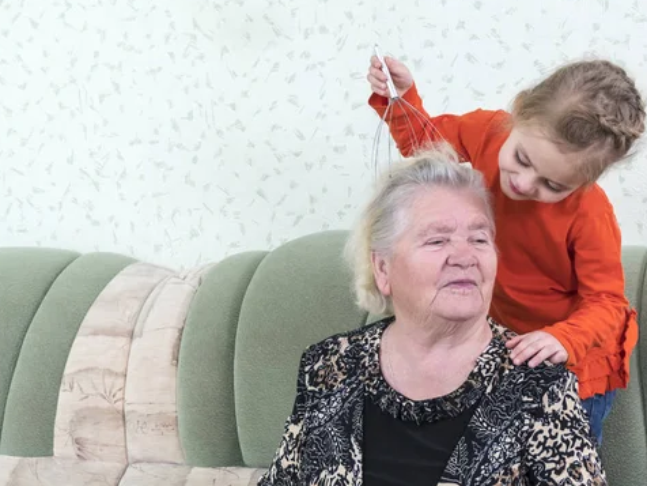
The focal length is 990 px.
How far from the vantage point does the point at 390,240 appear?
1.67 meters

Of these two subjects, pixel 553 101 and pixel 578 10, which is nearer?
pixel 553 101

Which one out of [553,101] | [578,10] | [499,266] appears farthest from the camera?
[578,10]

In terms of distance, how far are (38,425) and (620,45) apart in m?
1.53

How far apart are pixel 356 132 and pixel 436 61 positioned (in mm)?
258

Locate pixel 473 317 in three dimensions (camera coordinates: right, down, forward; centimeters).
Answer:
(24, 12, 157)

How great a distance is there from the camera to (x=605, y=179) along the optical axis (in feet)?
7.01

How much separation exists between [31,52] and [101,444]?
3.67ft

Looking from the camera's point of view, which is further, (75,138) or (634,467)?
(75,138)

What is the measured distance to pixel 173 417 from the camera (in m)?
2.16

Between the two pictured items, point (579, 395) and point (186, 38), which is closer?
point (579, 395)

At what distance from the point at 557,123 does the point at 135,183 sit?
56.2 inches

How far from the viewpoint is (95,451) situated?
2.20 meters

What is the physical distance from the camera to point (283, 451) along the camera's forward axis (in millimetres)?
1710

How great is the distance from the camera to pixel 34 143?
2.72 meters

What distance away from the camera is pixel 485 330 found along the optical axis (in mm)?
1628

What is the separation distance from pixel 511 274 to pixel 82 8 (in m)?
1.47

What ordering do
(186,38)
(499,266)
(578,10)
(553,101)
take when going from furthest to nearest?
(186,38) > (578,10) > (499,266) > (553,101)

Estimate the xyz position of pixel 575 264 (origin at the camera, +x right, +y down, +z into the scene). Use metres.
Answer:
(0.44, 0.04, 1.70)

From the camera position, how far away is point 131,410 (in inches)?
85.9

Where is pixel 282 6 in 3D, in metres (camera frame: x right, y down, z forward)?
(-0.10, -0.58, 2.43)

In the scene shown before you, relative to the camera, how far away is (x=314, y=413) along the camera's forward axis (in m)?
1.69

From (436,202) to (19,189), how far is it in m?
1.51
